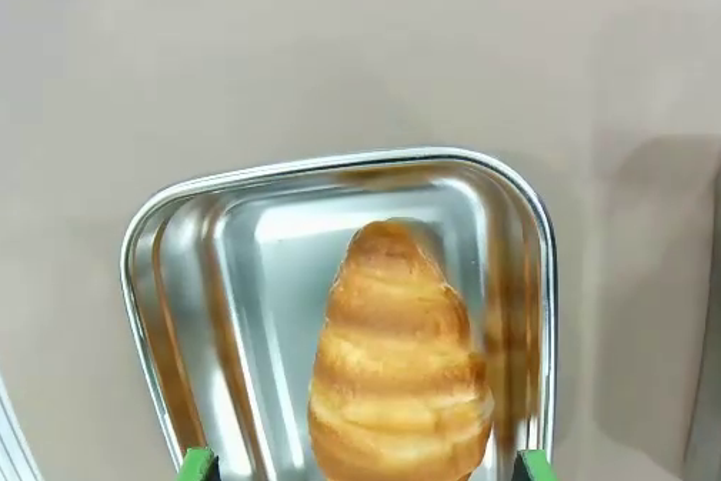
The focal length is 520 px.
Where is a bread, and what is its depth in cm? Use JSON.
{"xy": [399, 384], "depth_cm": 16.5}
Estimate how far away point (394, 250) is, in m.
0.17
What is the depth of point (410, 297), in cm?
16.5
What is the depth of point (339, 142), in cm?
18.4
